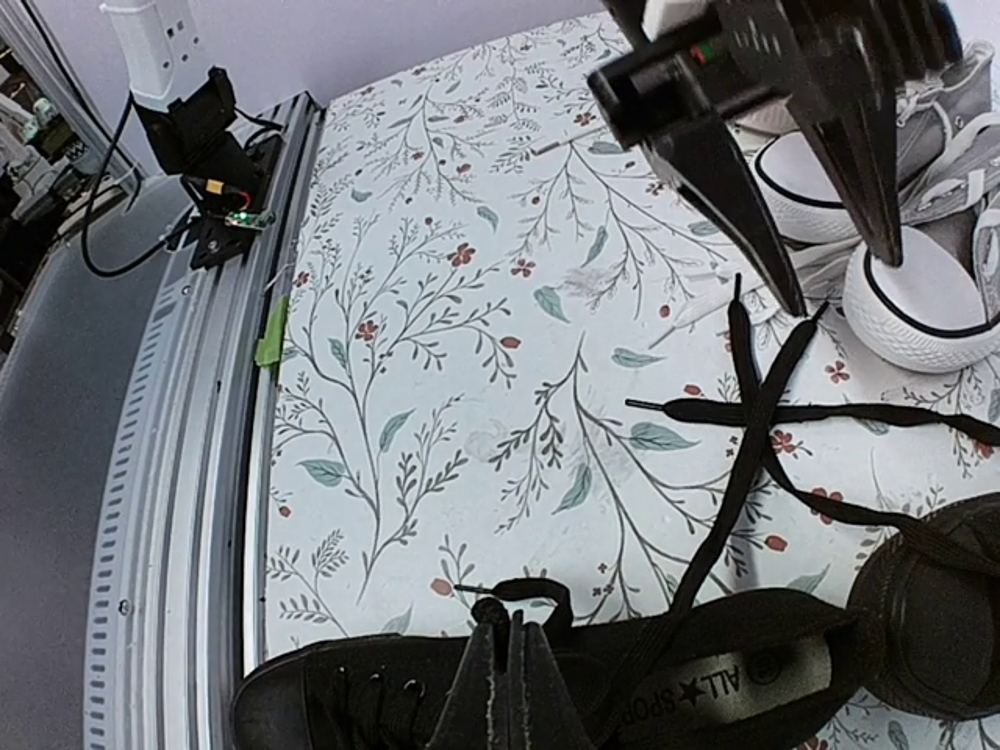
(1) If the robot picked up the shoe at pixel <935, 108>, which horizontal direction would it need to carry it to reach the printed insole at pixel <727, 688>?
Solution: left
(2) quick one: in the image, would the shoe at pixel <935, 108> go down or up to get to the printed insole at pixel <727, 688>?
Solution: down
